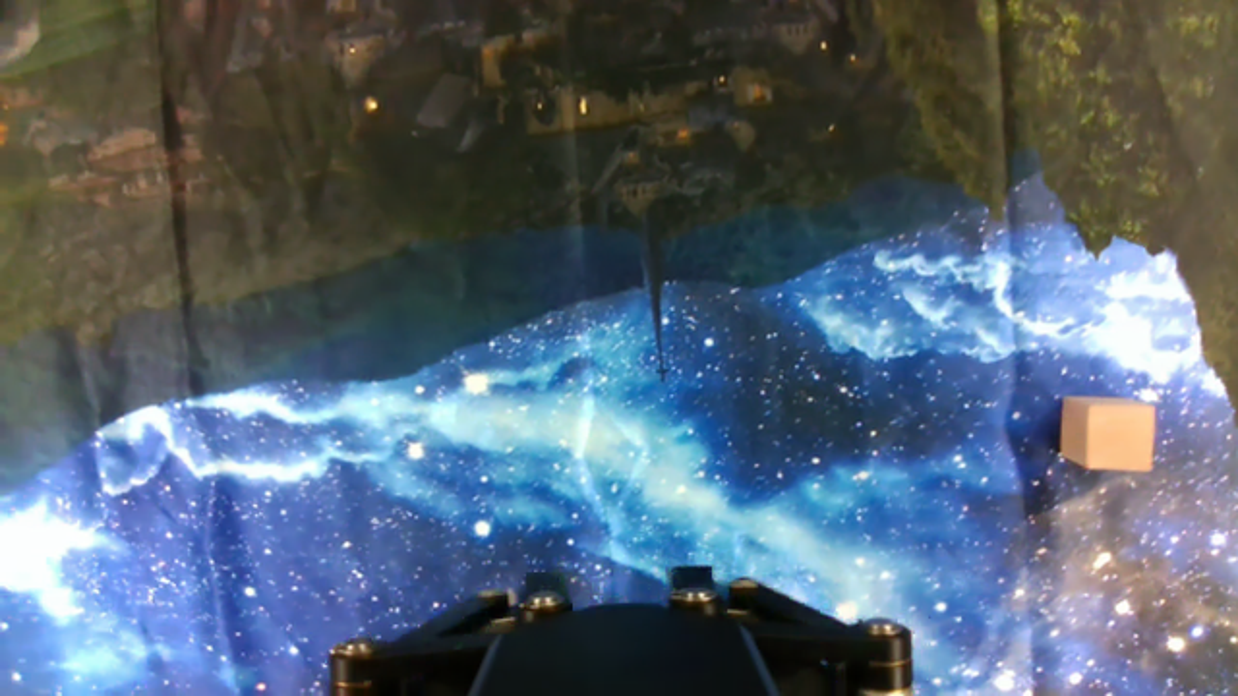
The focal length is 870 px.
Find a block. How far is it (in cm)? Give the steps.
Pixel: (1107, 424)
Endpoints: (1107, 399), (1107, 468)
Size in the image = 468 − 399 = 69 px
True size ≈ 3.2 cm
Distance from the camera = focal length × true size / size in the image = 870 × 3.2 / 69 = 40.3 cm
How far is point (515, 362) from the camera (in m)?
0.449
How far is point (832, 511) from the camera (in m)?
0.443
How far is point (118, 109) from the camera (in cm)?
45.3
